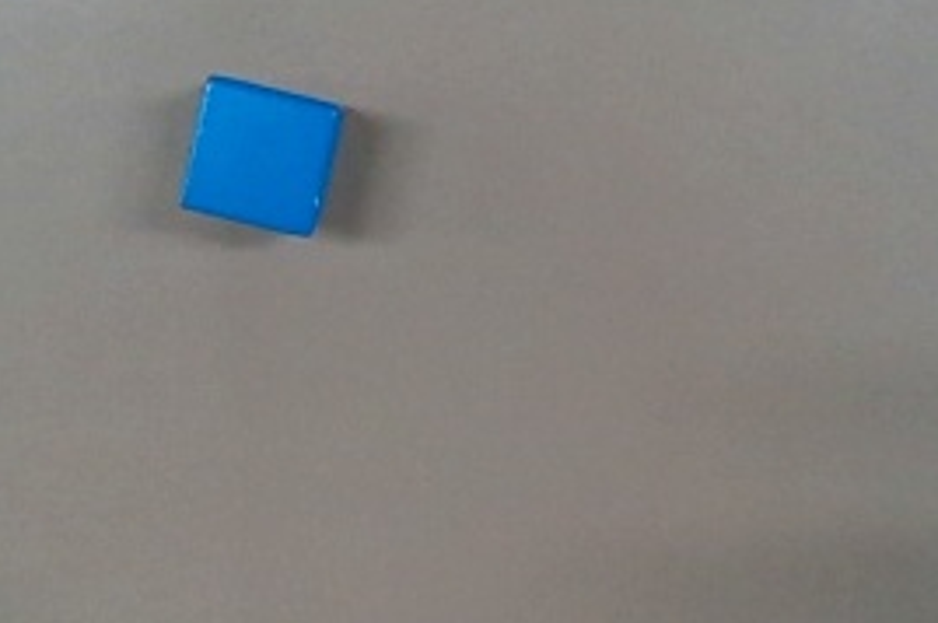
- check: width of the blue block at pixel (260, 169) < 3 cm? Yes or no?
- No.
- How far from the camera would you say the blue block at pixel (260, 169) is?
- Around 46.6 cm.
